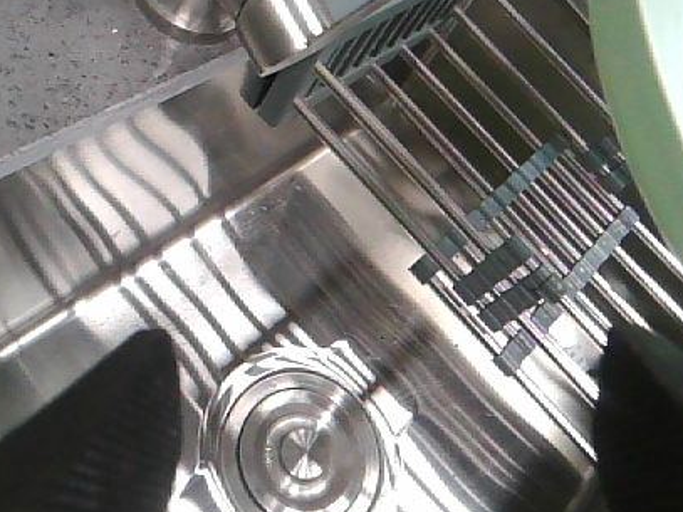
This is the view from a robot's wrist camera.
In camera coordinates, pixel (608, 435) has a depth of 4.5 inches.
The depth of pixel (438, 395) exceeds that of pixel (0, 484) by 20.7 inches.
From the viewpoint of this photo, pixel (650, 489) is 4.0 inches away.
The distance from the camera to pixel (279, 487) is 21.3 inches.
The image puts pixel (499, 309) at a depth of 18.1 inches.
